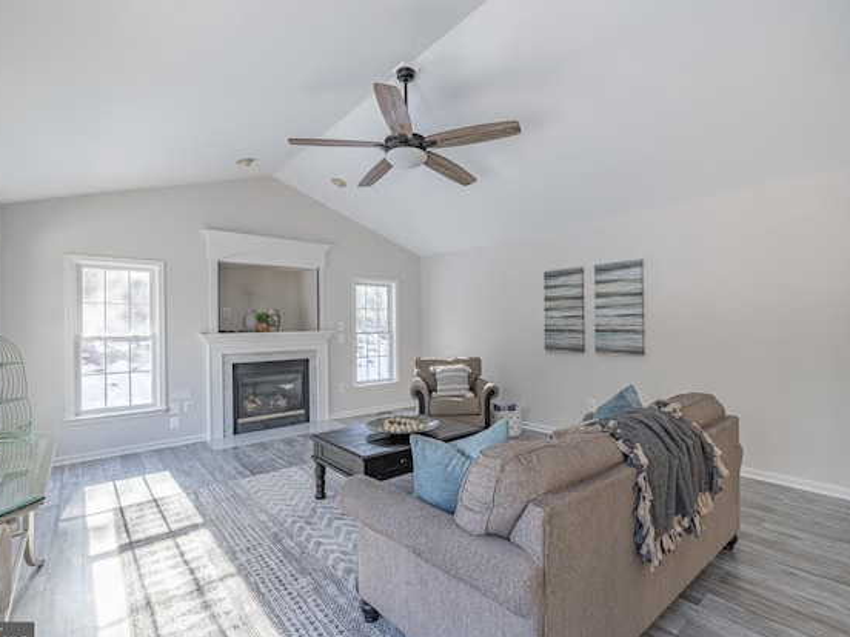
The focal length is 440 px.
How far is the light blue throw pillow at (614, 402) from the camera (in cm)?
244.7
